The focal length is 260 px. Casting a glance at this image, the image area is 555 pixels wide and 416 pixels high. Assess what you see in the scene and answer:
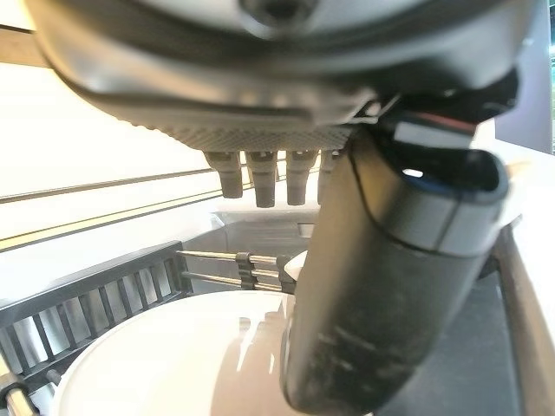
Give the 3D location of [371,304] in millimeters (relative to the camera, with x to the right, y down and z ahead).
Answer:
(19, 20, 61)

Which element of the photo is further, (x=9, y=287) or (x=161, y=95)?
(x=9, y=287)

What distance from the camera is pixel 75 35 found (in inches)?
1.65

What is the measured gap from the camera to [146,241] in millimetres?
366

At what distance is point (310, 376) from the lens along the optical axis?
3.10 inches

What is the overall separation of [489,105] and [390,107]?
0.019m

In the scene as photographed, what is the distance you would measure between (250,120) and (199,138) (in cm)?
2.3

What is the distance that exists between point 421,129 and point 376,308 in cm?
4.0

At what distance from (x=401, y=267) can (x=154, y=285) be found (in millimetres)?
379

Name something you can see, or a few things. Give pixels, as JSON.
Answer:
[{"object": "plate", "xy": [165, 355]}]

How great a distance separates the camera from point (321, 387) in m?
0.078

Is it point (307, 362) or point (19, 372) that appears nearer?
point (307, 362)

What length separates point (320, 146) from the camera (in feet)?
0.260

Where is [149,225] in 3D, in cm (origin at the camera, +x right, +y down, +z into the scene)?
(-20.0, 1.0, 37.6)

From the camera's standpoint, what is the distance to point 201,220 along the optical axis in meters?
0.441

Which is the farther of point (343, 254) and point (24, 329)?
point (24, 329)

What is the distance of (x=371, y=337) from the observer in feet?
0.212

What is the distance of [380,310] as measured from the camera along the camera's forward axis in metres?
0.061
